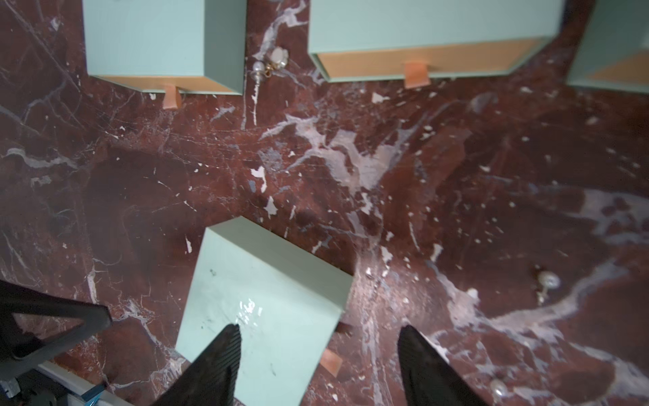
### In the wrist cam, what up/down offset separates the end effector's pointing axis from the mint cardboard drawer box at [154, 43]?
0.106 meters up

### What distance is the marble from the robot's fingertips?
0.101 meters

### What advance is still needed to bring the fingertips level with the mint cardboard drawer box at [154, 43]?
0.090 meters

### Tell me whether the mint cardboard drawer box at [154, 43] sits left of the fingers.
yes

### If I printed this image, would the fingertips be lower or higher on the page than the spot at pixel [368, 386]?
higher

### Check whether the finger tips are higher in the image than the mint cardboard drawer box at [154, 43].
no

